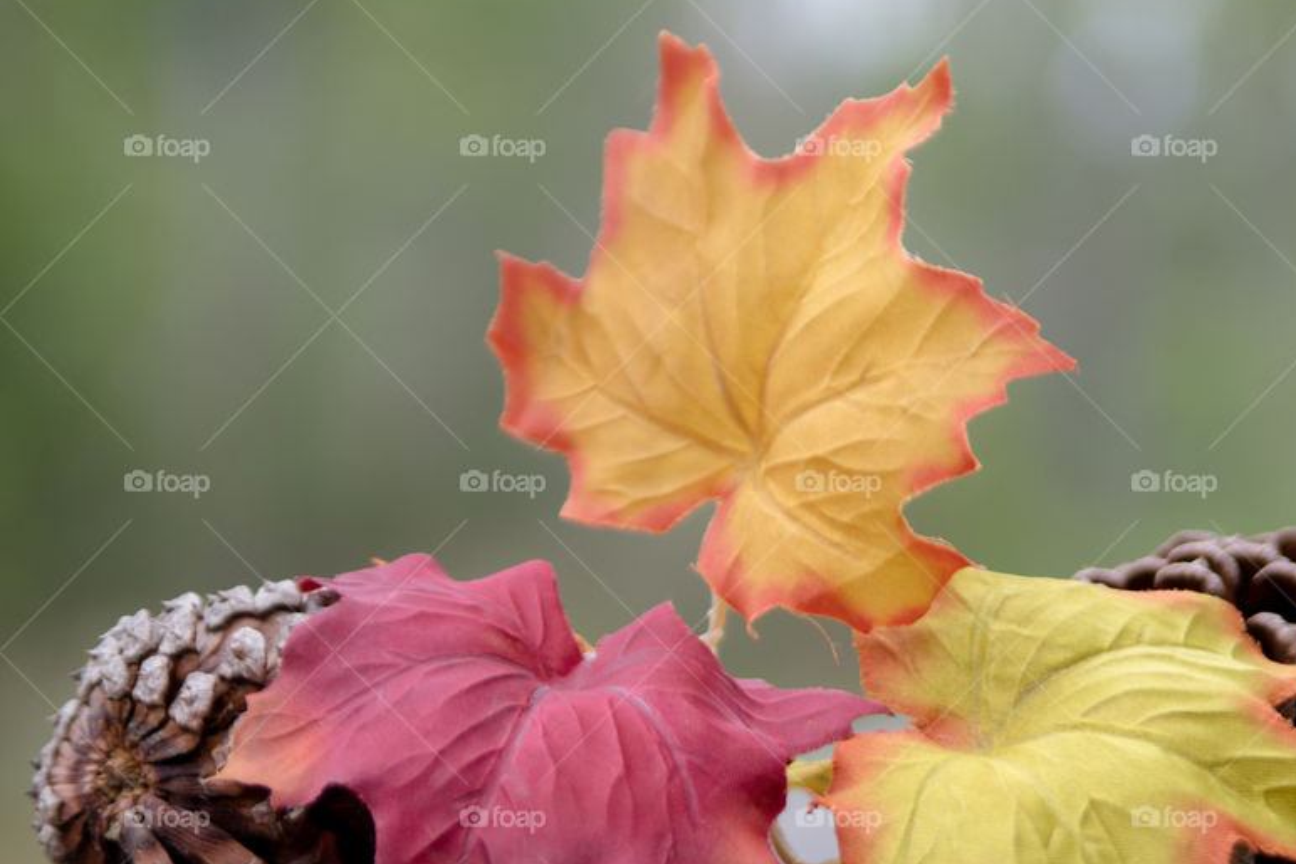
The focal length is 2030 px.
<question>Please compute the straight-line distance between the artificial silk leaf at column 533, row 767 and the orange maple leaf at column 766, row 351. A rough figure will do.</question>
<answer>7 centimeters.</answer>
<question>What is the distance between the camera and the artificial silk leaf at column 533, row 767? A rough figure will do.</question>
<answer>25 centimeters.</answer>
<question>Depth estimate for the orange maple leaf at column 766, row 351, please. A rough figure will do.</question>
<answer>28 centimeters.</answer>
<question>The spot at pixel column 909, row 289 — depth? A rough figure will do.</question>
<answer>27 centimeters.</answer>
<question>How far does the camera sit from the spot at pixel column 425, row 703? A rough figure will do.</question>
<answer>25 centimeters.</answer>
